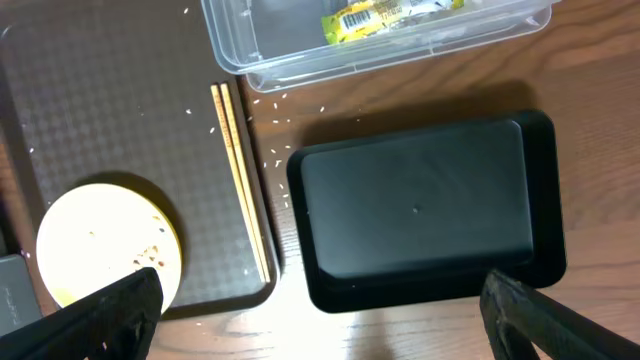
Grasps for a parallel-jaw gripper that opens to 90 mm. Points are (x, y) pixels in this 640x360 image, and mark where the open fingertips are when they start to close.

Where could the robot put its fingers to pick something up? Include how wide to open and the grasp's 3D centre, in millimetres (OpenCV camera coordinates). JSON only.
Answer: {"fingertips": [[407, 314], [426, 268]], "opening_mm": 61, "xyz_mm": [116, 133, 378]}

